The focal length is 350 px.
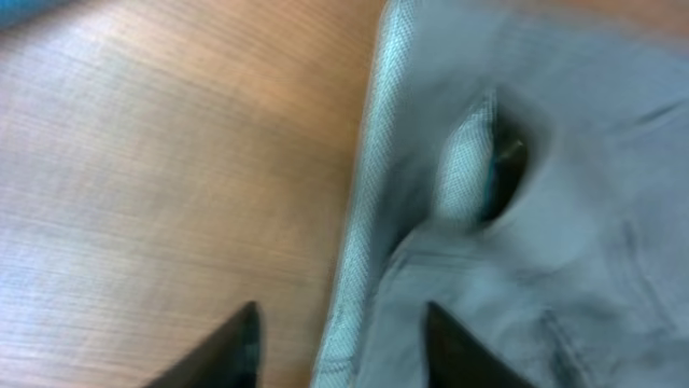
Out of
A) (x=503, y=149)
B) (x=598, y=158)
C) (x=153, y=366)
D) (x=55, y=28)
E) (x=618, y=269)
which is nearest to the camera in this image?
(x=55, y=28)

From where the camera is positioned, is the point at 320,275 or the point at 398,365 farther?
the point at 398,365

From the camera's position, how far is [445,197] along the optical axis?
6.70 inches

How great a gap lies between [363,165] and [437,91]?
48mm

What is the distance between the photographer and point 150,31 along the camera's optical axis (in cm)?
12.0

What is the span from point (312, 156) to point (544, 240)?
140 mm

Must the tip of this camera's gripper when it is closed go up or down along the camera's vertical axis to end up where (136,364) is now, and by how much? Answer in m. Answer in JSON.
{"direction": "down", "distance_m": 0.037}

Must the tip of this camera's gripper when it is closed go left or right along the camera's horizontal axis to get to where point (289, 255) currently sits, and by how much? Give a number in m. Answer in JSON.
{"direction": "left", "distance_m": 0.024}

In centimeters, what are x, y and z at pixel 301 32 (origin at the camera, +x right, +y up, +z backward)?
(-1.7, 6.3, -13.6)

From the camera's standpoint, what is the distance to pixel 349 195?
15.8 centimetres

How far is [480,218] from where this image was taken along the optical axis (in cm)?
17.8

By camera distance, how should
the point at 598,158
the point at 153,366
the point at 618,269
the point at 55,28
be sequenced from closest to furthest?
the point at 55,28 → the point at 153,366 → the point at 598,158 → the point at 618,269

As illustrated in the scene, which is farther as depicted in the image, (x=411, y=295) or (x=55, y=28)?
(x=411, y=295)

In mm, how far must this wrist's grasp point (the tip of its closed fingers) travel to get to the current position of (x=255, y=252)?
67

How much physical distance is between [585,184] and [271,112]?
0.179m

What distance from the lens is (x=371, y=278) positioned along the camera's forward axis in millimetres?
170

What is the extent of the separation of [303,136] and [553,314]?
0.624 ft

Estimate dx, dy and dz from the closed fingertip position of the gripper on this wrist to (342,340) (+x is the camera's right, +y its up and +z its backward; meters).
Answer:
(0.000, -0.038, -0.078)

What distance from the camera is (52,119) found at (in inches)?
4.62

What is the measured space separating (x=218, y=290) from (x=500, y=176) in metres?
0.145

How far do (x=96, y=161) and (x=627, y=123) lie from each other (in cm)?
26.4

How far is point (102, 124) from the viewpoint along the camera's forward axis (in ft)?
0.401

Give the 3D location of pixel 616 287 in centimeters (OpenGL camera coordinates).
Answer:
(17.7, -6.0, -22.5)

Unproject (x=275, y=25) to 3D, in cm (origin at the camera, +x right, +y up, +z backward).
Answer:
(-2.7, 6.5, -13.2)

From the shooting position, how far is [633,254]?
224mm

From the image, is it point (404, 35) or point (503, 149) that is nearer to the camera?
point (404, 35)

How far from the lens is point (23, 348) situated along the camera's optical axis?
0.428ft
